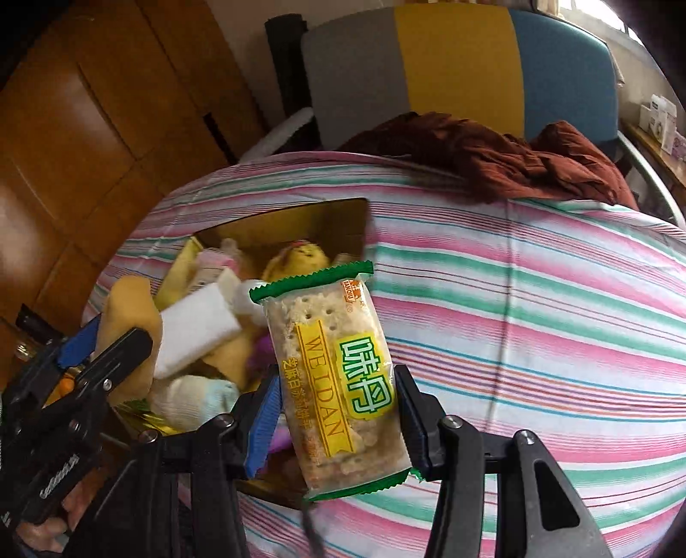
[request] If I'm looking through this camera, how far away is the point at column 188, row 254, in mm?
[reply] The camera is 347 millimeters from the point at column 188, row 254.
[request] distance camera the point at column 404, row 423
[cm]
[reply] Estimated at 9.0 centimeters.
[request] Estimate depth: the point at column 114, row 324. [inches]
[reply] Looks like 4.1 inches.
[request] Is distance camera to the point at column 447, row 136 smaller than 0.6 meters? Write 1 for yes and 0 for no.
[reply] 1
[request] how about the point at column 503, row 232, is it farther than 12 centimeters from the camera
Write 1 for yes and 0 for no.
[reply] 1
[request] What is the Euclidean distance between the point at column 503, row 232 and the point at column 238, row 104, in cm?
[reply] Around 140.5 centimeters.
